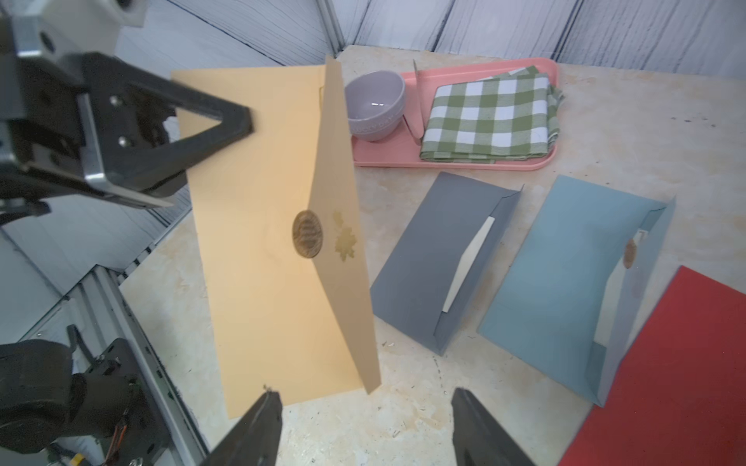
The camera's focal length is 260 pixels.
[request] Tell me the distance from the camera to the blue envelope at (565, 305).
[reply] Somewhere near 260 mm.
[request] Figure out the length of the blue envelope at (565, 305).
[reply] Estimated 212 mm.
